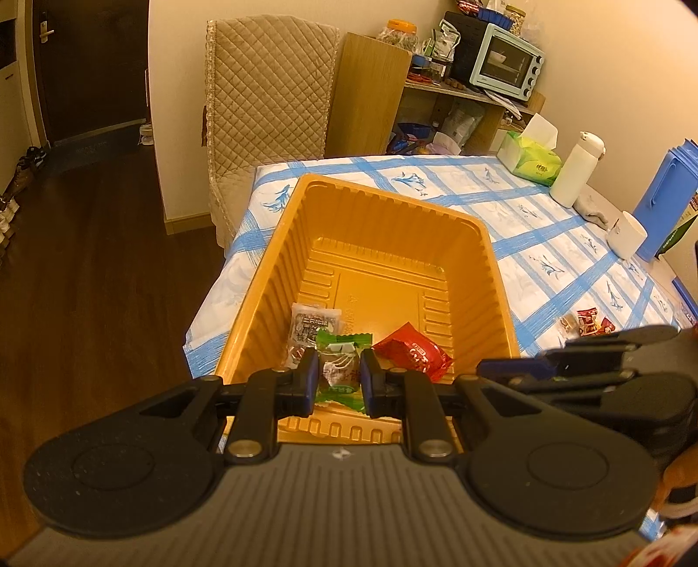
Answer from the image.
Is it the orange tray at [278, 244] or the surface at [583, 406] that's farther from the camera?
orange tray at [278, 244]
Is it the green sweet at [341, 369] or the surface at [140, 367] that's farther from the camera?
surface at [140, 367]
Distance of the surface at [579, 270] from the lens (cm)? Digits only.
44.9
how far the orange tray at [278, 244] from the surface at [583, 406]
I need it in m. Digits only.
0.237
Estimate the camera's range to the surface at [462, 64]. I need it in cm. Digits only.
106.9
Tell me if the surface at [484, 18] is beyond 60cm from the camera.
Yes.
